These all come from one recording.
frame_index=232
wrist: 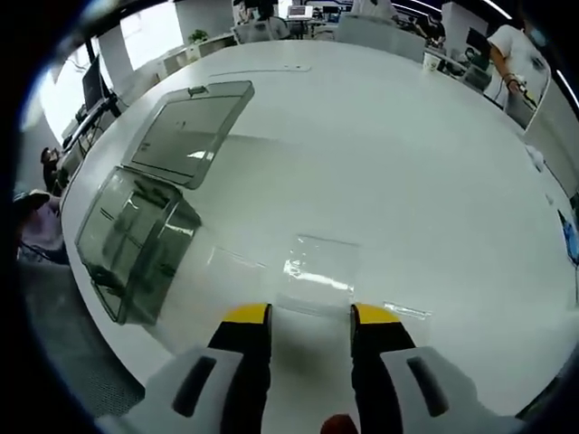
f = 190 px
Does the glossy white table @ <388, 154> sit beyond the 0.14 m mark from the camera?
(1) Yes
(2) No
(1) Yes
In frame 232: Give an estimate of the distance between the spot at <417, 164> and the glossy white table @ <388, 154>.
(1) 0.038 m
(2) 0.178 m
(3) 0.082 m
(1) 0.038 m
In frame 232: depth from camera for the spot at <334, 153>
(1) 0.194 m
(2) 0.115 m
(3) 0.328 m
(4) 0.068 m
(1) 0.194 m
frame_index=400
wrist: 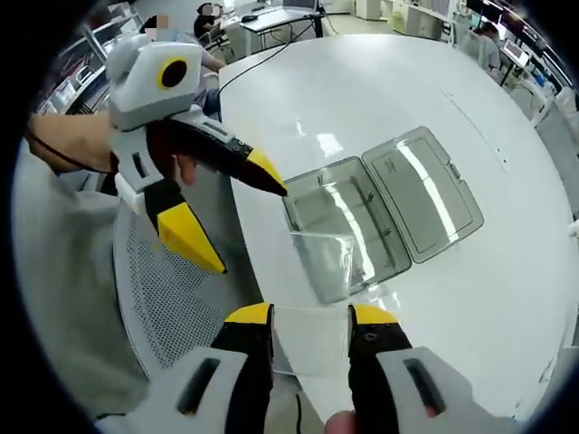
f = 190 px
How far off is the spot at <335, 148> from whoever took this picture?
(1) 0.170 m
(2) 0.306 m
(2) 0.306 m
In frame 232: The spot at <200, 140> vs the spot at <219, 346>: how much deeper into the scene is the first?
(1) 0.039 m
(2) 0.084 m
(2) 0.084 m
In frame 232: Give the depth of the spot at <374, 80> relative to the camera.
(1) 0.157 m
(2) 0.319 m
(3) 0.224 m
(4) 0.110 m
(2) 0.319 m
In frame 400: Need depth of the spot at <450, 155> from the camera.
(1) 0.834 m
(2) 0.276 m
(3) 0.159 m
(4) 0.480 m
(2) 0.276 m
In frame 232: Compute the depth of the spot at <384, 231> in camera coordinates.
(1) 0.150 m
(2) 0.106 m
(1) 0.150 m
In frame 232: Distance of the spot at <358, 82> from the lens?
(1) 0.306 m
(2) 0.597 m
(1) 0.306 m
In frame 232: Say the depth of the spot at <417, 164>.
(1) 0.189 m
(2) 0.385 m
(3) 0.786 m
(1) 0.189 m
